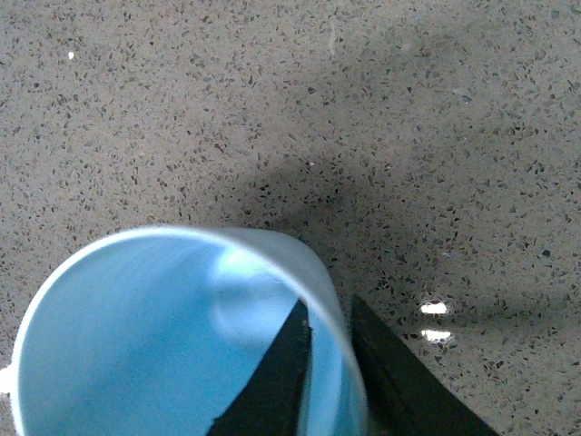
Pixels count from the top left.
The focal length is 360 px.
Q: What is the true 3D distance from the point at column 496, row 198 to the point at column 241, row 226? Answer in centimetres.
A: 10.3 cm
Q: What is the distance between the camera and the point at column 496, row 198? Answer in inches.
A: 5.5 in
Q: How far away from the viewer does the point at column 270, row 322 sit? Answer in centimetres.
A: 14.7 cm
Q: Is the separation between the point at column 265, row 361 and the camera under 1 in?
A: No
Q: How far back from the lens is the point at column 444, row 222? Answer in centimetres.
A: 14.2 cm
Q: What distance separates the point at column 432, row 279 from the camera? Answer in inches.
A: 5.6 in
